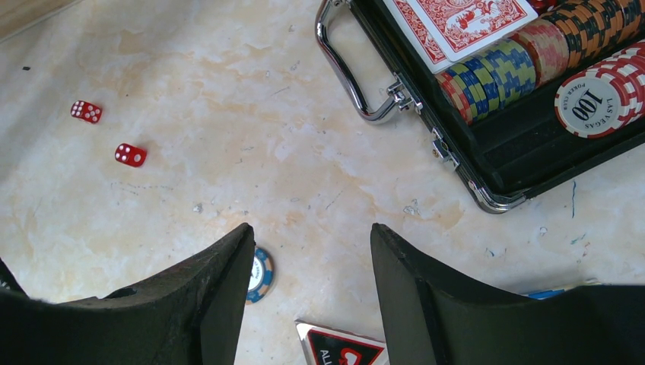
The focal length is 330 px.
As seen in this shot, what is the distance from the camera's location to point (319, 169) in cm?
25.6

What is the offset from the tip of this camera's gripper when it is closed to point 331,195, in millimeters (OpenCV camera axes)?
(10, -12, 100)

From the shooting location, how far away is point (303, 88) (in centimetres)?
27.5

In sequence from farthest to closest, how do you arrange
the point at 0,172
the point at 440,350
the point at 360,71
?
1. the point at 0,172
2. the point at 360,71
3. the point at 440,350

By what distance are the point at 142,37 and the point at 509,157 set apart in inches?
14.00

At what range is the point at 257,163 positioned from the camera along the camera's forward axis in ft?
0.887

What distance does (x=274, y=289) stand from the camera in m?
0.244

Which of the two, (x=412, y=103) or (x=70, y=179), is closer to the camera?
(x=412, y=103)

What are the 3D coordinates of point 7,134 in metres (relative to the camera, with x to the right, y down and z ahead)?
(-0.341, -0.054, 0.352)

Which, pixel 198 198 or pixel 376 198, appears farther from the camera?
pixel 198 198

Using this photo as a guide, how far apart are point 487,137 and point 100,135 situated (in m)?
0.344

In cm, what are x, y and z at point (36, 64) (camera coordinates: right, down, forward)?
(-32.2, -13.5, 36.5)

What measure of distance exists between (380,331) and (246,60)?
9.81 inches

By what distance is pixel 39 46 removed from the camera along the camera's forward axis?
371 mm

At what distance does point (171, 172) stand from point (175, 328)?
248 mm

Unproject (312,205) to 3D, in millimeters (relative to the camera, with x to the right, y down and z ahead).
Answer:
(-8, 16, 251)

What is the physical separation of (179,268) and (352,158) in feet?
0.577

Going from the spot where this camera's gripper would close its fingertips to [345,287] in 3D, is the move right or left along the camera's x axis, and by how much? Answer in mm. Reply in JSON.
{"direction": "right", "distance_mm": 20}

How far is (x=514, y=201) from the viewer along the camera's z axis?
18.7 centimetres

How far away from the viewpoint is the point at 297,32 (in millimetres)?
290

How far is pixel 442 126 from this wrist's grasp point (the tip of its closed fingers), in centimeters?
11.2

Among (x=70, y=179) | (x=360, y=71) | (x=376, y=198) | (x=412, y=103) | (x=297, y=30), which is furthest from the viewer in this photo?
(x=70, y=179)

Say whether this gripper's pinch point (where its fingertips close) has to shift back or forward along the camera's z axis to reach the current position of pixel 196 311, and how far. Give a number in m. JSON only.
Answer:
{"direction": "back", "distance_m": 0.070}

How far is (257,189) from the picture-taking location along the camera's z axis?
0.870 ft

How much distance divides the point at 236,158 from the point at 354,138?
0.328 feet

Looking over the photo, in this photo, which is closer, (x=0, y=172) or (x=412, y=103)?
(x=412, y=103)

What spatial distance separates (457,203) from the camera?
226mm
